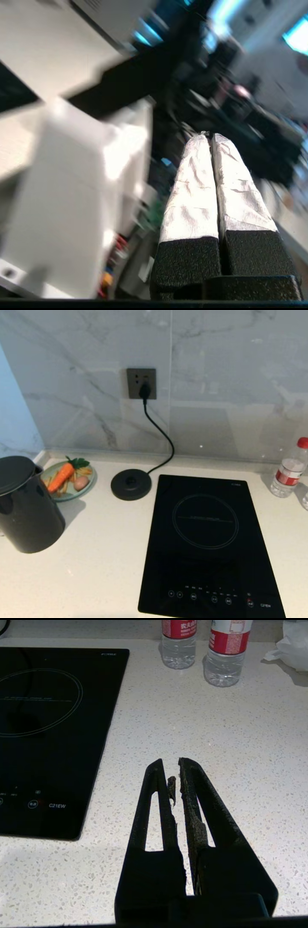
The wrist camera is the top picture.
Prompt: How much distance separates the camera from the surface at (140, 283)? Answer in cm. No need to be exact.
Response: 49 cm

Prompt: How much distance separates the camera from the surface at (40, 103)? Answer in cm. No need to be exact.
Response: 64 cm

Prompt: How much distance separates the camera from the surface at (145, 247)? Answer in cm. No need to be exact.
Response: 56 cm

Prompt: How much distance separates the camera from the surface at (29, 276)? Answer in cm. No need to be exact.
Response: 39 cm

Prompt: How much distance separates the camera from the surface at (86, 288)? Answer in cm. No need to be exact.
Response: 39 cm

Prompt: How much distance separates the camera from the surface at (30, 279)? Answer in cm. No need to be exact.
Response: 39 cm

